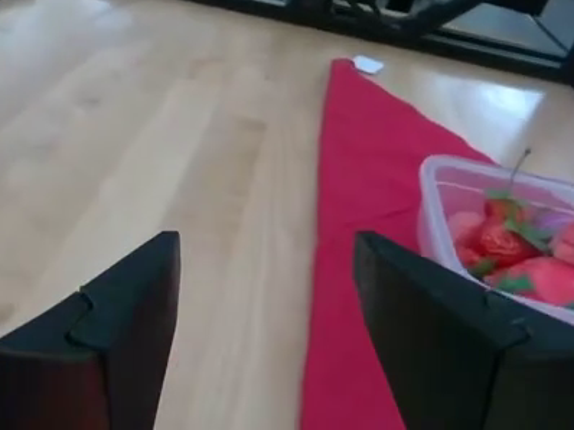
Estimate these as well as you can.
L/R offset to the large red fruit at (x=544, y=279) (inches; use signs: + is right) ... 5.7
end effector to the large red fruit at (x=544, y=279) axial (inches) ... 4.0
